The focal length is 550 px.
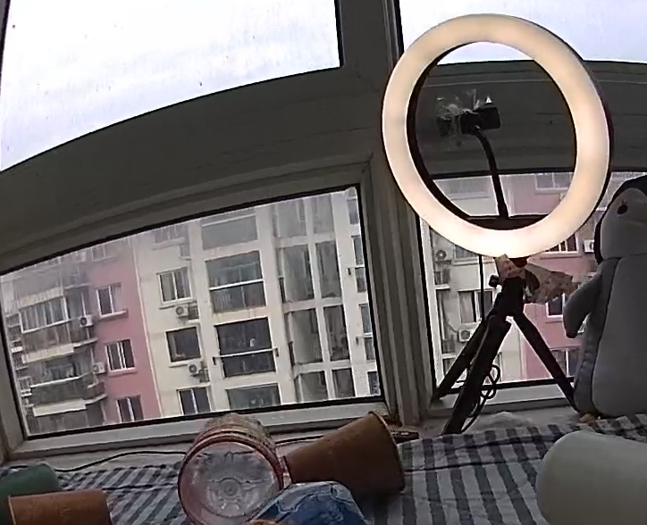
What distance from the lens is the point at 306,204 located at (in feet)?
2.458

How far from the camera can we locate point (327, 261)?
2.452 ft

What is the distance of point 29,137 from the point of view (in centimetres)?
80.3

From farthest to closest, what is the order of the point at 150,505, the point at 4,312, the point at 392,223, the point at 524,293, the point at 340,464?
the point at 4,312 → the point at 392,223 → the point at 524,293 → the point at 150,505 → the point at 340,464

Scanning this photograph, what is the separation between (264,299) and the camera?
76.8cm

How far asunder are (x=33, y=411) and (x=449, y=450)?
0.730m

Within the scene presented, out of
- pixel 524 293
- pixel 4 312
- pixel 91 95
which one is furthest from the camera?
pixel 4 312

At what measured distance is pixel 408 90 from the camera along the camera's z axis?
57.8cm

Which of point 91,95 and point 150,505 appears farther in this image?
point 91,95

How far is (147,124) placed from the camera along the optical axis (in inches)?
28.68

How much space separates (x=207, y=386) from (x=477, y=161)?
1.594 ft

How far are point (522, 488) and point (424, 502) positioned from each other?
0.081m

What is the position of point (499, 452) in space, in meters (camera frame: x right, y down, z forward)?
(0.165, 0.177, 0.479)

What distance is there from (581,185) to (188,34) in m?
0.580

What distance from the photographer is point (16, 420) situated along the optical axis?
83.5 centimetres

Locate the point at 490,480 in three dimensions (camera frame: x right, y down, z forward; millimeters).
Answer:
(140, 183, 424)

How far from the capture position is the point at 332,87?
680 mm

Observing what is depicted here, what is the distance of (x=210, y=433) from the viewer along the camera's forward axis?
0.422 meters

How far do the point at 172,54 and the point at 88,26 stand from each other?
0.188 metres

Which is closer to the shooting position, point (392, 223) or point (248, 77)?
point (392, 223)

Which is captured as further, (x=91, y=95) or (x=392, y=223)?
(x=91, y=95)

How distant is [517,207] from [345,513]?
1.394ft

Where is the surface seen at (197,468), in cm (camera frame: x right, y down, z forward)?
(-10.1, 15.2, 39.8)
